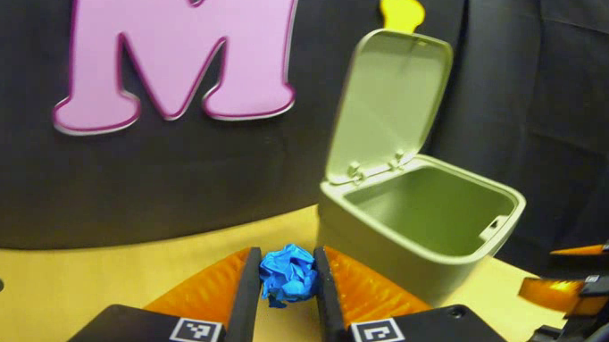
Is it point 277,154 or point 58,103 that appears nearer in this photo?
point 58,103

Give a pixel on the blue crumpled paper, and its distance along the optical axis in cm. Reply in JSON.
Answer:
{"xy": [287, 273], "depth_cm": 12.6}

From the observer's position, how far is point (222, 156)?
0.456 m

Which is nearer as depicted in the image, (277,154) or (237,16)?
(237,16)

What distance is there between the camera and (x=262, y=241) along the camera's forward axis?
600mm

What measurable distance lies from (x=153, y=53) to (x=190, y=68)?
5.9 cm

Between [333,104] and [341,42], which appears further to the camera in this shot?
[333,104]

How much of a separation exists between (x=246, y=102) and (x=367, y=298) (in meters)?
0.382

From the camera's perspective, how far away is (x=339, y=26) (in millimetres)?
434

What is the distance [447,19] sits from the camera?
601 mm

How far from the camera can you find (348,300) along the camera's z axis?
0.314 feet

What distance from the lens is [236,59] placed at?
368 millimetres

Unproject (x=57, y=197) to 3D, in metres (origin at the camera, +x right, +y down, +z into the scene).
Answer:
(-0.375, 0.070, 0.320)

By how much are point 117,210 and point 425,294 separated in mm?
454

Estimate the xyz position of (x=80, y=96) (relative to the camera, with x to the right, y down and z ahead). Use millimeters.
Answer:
(-285, -93, 271)

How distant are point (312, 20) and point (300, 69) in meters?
0.095

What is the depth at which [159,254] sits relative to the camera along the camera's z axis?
20.22 inches

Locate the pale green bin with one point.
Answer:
(421, 227)

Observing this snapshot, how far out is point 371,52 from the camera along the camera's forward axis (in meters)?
0.252
